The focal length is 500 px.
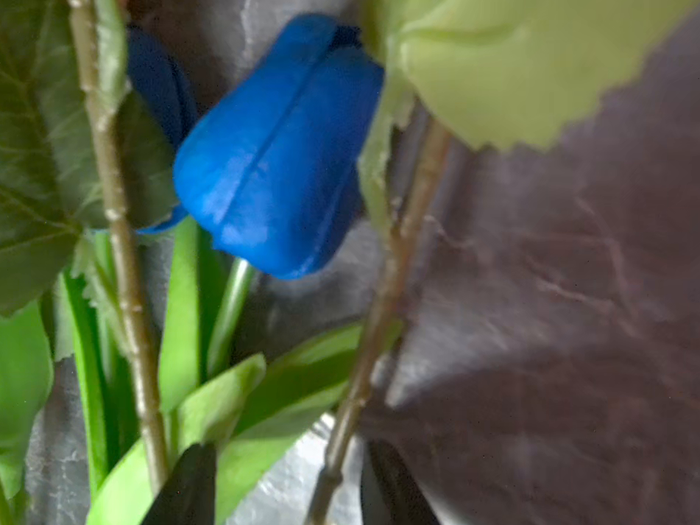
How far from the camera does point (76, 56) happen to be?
7.7 cm

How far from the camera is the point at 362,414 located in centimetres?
11.2

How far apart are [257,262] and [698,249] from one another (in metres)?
0.069

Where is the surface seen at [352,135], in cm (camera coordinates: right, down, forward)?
(0.0, -2.0, 8.1)

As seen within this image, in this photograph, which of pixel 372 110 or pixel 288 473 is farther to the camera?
pixel 288 473

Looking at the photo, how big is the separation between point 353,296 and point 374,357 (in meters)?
0.013

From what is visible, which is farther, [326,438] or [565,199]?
[326,438]

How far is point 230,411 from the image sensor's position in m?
0.097

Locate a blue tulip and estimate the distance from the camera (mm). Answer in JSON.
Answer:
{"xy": [271, 158], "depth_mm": 77}

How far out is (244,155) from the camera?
0.078 metres

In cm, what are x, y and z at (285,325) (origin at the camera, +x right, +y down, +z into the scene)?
(-1.5, 1.3, 11.5)

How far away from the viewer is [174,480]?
0.277 ft

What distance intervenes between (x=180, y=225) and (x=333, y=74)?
5.1 centimetres

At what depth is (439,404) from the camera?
0.106 m

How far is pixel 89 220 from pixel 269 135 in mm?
37

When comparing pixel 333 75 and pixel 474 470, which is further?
pixel 474 470

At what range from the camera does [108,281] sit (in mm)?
93

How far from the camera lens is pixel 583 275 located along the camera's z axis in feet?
0.302
